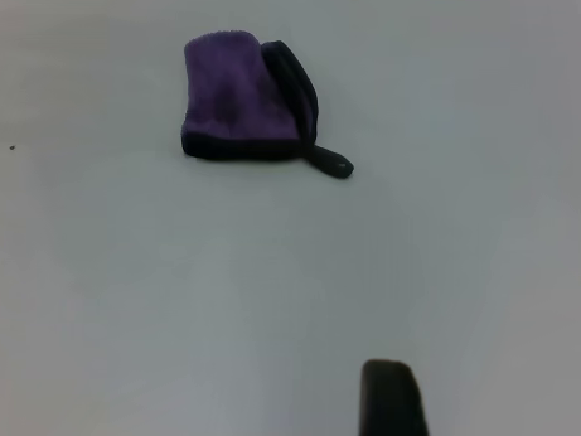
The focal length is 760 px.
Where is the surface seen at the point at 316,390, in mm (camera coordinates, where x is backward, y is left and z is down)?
(-484, -16, 108)

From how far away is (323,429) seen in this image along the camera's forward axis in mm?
471

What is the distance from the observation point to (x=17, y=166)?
0.565 metres

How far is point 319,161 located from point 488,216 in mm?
127

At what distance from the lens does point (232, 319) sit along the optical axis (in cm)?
50.7

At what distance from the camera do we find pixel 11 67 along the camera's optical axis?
2.025ft

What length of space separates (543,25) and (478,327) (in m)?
0.295

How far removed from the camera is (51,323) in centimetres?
50.1

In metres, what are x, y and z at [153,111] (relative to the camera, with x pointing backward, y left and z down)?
(-0.599, 0.108, -0.084)

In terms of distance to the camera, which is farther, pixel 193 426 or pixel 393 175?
pixel 393 175

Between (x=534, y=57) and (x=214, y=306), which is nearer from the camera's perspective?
(x=214, y=306)

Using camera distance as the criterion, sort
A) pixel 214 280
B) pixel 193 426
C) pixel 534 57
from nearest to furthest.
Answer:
pixel 193 426 → pixel 214 280 → pixel 534 57

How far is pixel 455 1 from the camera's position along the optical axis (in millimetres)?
677

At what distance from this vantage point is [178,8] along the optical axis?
66.0 cm

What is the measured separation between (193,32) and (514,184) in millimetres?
290

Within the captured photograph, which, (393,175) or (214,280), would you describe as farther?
(393,175)

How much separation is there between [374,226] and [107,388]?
0.701 ft

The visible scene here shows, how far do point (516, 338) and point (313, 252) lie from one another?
0.472 feet

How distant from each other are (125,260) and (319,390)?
0.524 feet

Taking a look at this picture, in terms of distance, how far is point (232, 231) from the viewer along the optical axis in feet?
1.782

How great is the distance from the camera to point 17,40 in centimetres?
63.3

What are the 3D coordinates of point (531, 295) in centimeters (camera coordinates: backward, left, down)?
(-52.7, -16.2, 5.2)

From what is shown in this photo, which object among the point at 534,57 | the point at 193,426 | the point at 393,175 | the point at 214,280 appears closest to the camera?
the point at 193,426
